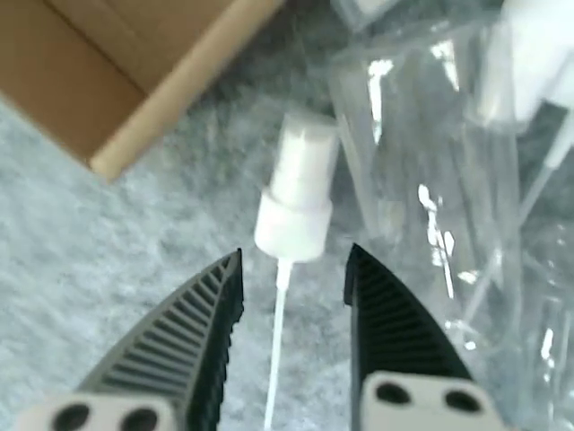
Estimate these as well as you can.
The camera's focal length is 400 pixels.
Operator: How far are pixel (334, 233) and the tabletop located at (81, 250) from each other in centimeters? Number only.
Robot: 9.3
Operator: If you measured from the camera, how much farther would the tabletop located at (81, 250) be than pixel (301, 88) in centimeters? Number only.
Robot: 3.0
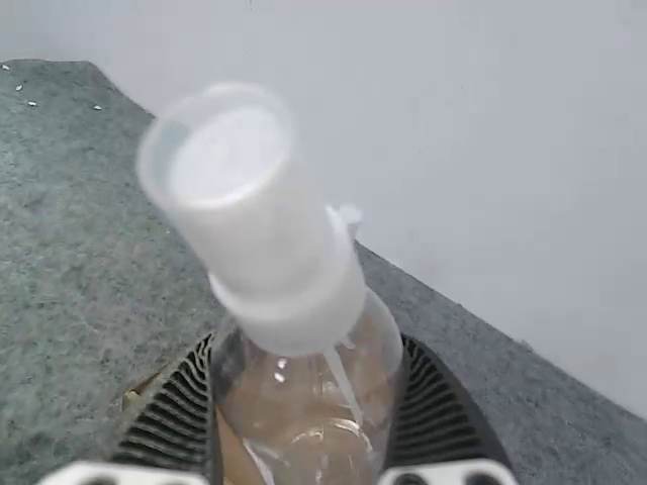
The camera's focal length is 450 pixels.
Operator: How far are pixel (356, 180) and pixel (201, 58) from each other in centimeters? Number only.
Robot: 23.1
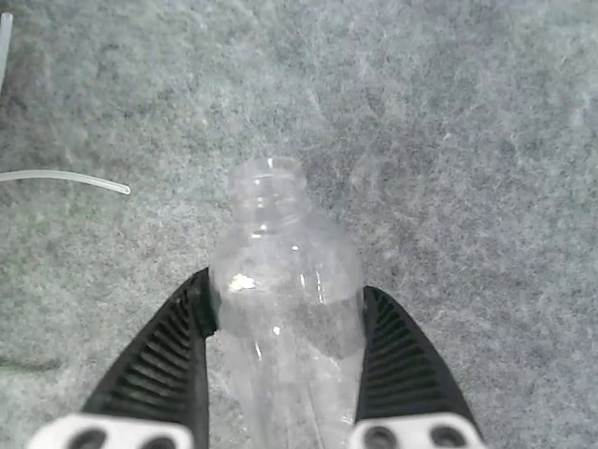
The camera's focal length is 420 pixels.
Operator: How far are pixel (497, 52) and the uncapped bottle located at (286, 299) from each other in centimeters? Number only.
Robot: 13.1
